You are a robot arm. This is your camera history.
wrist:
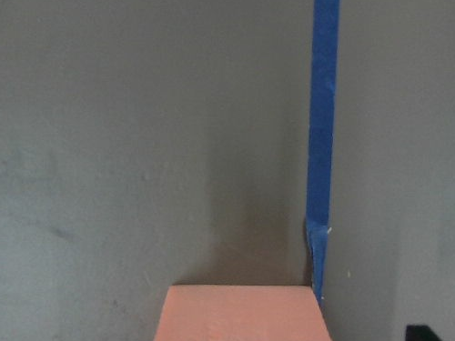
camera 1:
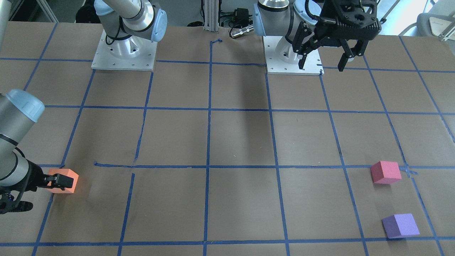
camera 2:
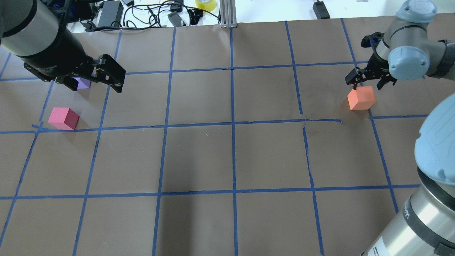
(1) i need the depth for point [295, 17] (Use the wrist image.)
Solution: 16.4 cm
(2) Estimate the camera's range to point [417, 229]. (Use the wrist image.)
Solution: 17.7 cm
